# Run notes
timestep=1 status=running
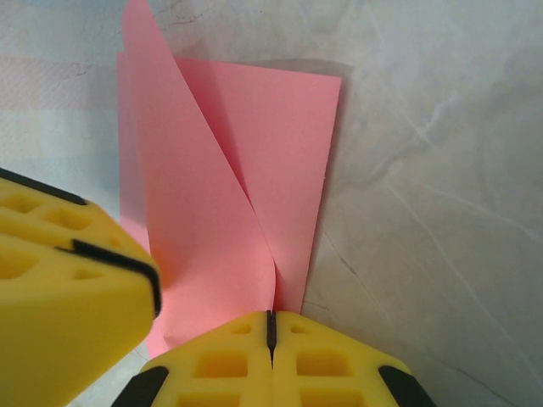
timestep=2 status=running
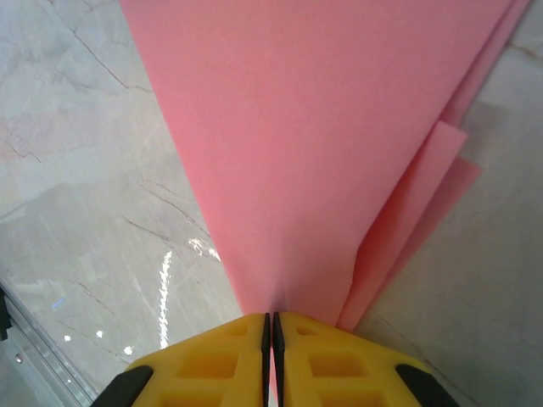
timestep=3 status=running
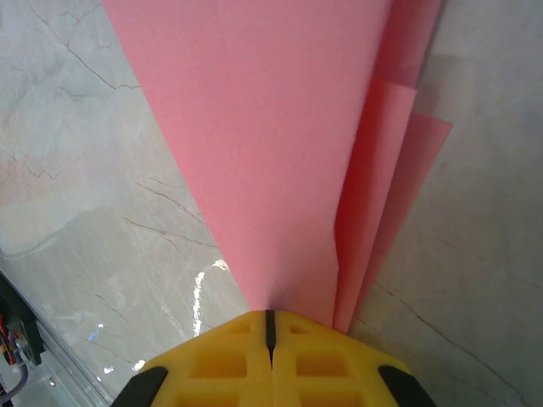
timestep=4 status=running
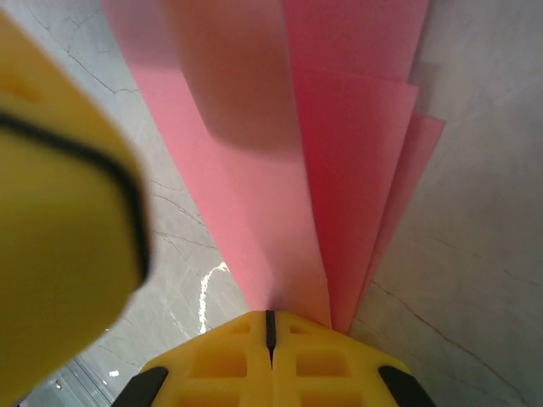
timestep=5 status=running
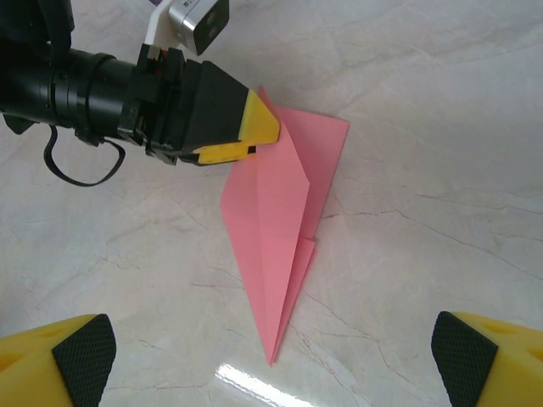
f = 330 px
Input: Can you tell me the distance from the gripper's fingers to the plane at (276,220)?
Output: 15.0cm.
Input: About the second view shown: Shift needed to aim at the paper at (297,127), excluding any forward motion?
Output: 0.5cm right, 5.6cm up.
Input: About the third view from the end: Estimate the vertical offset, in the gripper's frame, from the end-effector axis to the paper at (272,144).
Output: 5.2cm up.
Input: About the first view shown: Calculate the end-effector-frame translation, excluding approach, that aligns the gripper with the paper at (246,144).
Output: 0.7cm left, 4.8cm up.
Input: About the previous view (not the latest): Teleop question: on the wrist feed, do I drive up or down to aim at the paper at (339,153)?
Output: Up.
